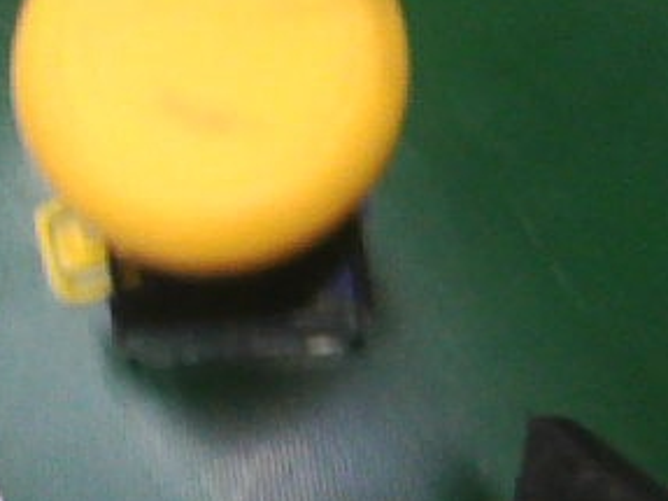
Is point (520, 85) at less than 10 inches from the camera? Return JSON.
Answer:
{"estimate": true}
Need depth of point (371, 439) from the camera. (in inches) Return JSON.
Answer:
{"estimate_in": 6.7}
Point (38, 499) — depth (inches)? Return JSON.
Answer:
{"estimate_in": 6.5}
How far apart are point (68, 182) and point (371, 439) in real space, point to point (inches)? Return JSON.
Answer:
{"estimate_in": 3.3}
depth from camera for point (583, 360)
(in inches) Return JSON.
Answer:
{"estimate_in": 6.9}
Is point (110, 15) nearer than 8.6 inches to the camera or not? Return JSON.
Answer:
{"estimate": true}
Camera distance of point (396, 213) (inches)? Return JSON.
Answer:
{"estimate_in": 7.1}
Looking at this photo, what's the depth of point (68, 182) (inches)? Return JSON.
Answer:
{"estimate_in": 3.9}
